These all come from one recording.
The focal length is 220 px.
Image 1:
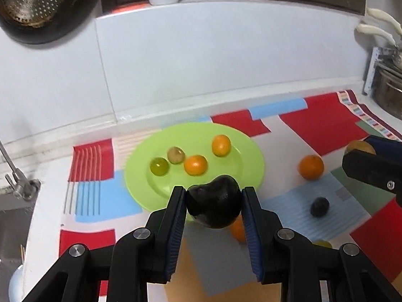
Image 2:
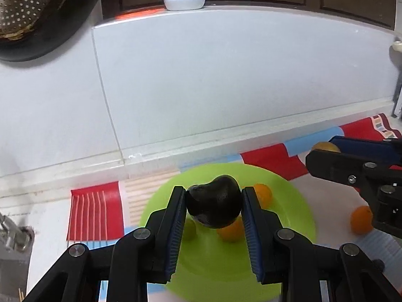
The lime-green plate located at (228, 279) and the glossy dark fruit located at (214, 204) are six inches apart.
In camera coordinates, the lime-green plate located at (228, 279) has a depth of eight inches.
